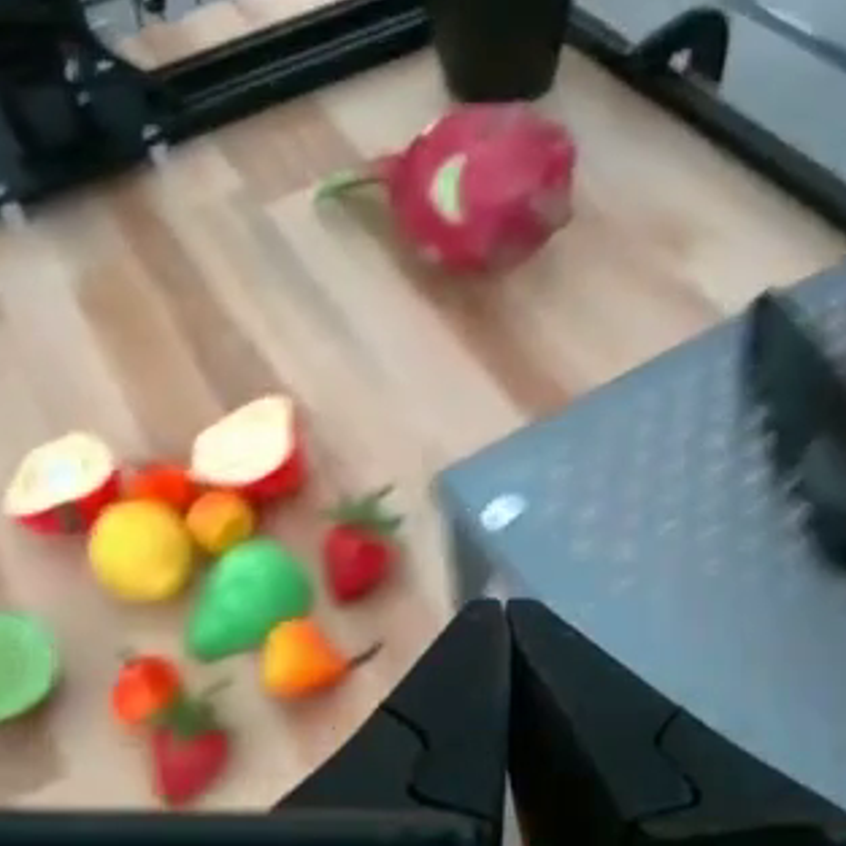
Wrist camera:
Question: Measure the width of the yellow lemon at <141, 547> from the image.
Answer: 4.5 cm.

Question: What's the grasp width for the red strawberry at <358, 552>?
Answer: 3.2 cm.

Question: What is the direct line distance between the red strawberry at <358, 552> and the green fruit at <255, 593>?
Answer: 4.8 cm.

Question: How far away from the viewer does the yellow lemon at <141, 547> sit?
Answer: 38.4 cm.

